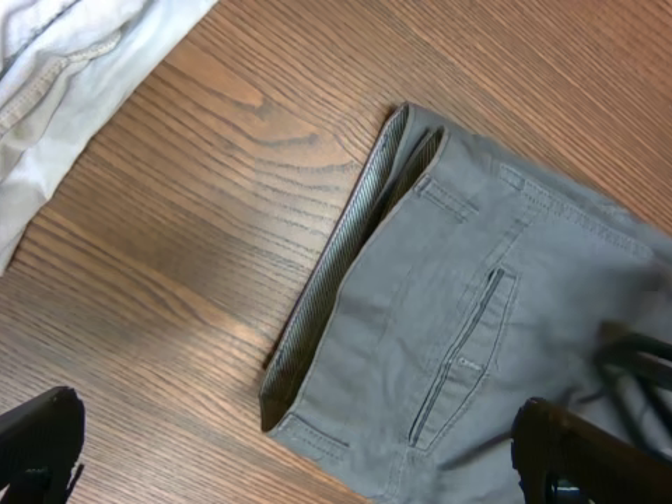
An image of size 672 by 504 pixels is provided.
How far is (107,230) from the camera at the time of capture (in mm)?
252

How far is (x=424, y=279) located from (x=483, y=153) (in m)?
0.093

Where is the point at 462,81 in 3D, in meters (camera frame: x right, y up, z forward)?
(0.083, 0.112, 0.306)

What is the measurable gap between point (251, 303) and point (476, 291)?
15.2 cm

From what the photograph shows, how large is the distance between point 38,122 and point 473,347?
0.296 m

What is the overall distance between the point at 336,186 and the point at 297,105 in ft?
0.181

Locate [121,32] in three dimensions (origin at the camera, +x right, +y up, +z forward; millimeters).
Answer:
(-112, 114, 228)

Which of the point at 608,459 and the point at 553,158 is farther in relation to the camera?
the point at 553,158

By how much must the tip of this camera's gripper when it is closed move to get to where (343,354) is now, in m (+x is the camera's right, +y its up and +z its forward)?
(0.013, -0.031, 0.194)

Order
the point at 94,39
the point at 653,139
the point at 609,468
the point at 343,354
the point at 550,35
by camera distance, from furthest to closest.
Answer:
the point at 653,139
the point at 550,35
the point at 343,354
the point at 94,39
the point at 609,468

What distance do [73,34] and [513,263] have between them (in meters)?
0.290

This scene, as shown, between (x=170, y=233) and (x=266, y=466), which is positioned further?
(x=266, y=466)

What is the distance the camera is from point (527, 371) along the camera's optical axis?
33.5cm

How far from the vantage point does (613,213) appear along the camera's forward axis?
1.132ft

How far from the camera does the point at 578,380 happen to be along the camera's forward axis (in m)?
0.352

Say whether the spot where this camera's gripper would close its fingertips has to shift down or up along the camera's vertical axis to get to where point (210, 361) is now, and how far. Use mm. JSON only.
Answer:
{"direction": "down", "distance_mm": 34}

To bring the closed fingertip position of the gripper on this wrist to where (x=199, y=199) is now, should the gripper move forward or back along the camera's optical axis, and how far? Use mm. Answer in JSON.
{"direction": "forward", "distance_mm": 170}

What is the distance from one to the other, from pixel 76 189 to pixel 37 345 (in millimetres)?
92

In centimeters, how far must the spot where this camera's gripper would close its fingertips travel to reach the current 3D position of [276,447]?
22.5

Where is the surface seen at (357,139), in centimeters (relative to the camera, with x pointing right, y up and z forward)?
(1.3, 7.1, 28.9)

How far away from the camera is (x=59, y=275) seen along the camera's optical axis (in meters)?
0.247

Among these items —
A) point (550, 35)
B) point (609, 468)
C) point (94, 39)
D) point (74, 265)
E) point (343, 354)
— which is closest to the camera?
point (609, 468)

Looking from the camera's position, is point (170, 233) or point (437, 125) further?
point (437, 125)

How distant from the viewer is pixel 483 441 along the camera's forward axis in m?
0.333

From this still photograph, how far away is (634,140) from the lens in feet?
1.149

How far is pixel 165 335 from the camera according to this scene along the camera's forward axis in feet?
0.879

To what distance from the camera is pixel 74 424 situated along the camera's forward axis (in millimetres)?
91
